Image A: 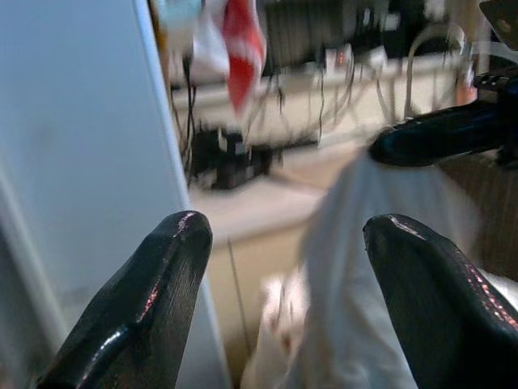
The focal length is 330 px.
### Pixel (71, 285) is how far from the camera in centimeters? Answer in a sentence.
The depth is 30.7 cm.

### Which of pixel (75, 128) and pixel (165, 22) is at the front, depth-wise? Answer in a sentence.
I'd say pixel (75, 128).

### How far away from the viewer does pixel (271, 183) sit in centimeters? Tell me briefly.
Somewhere near 75.2 cm.

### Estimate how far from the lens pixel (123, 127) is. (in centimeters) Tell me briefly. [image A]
Around 29.1 cm.

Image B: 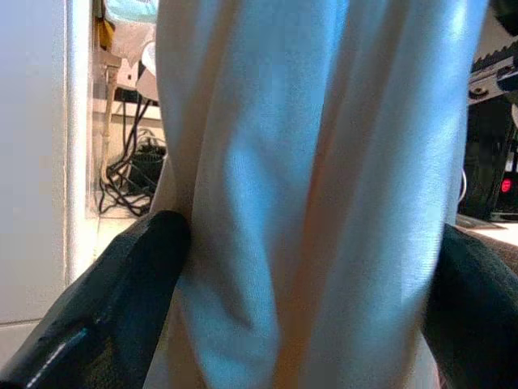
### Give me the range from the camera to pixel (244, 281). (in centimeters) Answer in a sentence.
I'd estimate 7.9 cm.

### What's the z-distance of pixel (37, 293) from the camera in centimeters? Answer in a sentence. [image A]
Pixel (37, 293) sits about 29.0 cm away.

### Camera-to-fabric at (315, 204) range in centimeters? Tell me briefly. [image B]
Close to 7.5 cm.

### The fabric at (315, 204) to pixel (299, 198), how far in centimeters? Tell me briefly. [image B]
Best guess: 0.4 cm.

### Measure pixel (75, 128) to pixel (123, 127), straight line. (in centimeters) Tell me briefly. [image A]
Around 3.8 cm, point to point.

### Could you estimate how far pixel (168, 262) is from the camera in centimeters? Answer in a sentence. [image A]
It's 7.0 cm away.

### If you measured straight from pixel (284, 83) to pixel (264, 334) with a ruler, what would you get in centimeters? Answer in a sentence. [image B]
It's about 6.0 cm.

